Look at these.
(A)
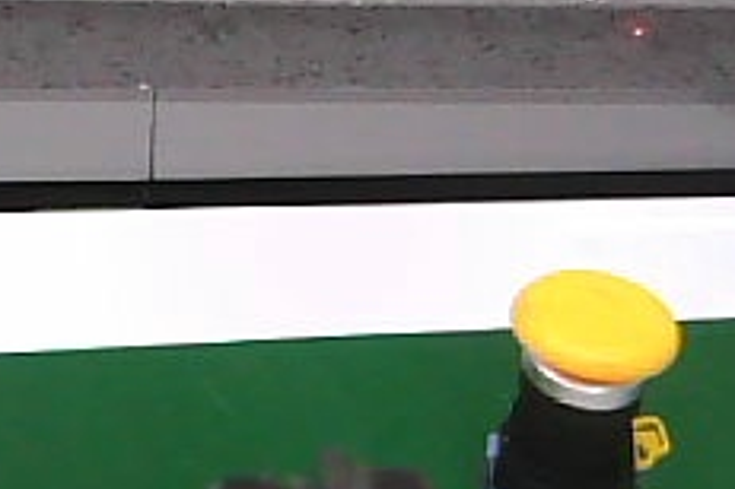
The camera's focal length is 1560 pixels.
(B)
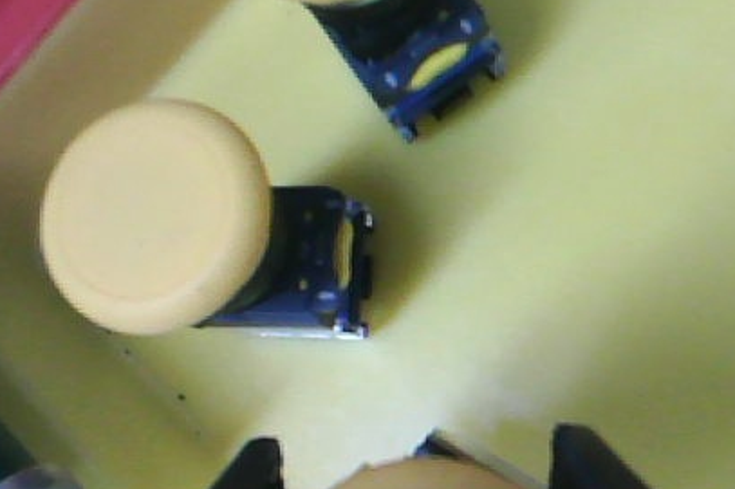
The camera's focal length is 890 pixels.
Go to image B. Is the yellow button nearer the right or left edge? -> Left.
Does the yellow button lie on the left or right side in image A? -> Right.
